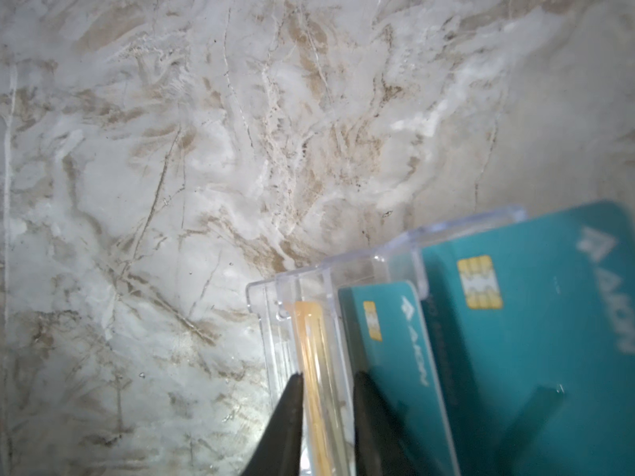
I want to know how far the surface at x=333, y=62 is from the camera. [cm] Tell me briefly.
The surface at x=333, y=62 is at a depth of 17.2 centimetres.
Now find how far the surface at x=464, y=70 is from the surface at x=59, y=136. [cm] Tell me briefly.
Straight-line distance, the surface at x=59, y=136 to the surface at x=464, y=70: 29.6 centimetres.
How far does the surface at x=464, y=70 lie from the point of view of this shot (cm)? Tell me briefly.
The surface at x=464, y=70 sits 15.3 centimetres from the camera.
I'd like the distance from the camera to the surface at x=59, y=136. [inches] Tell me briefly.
The distance between the lens and the surface at x=59, y=136 is 8.5 inches.
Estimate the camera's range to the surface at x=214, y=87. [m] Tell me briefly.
The surface at x=214, y=87 appears at a camera distance of 0.190 metres.
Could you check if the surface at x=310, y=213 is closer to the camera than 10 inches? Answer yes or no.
yes
